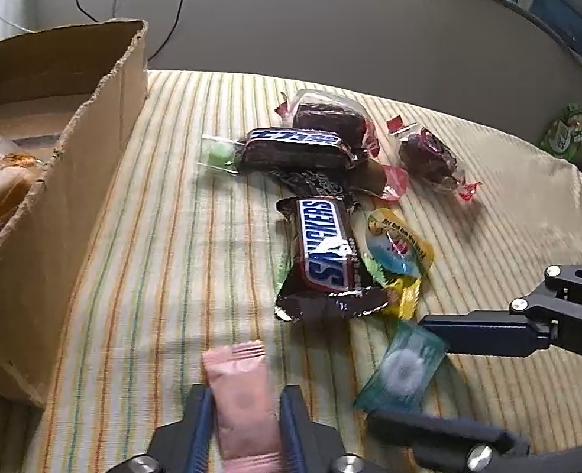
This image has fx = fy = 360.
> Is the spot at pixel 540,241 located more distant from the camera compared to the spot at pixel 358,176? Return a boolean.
true
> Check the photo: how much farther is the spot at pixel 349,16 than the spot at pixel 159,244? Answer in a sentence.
It's 415 mm deeper.
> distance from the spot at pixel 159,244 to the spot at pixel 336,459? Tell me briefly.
123 mm
